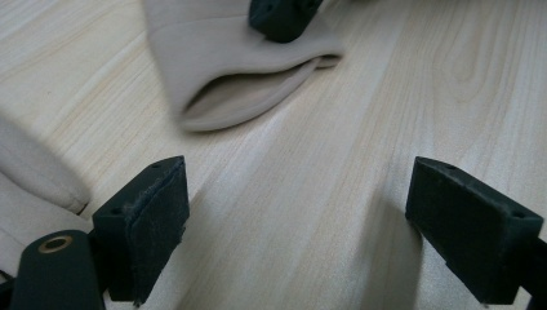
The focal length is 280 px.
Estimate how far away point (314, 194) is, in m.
0.109
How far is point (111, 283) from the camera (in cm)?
6.1
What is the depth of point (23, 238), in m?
0.093
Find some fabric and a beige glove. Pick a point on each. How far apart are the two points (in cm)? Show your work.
Fabric: at (230, 72), depth ≈ 12.8 cm
Beige glove: at (43, 190), depth ≈ 10.7 cm
Gap in the image plane ≈ 8.6 cm
Depth gap = 12.8 − 10.7 = 2.1 cm
Distance = √(gap in the image plane² + depth gap²) = √(8.6² + 2.1²) = 8.9 cm
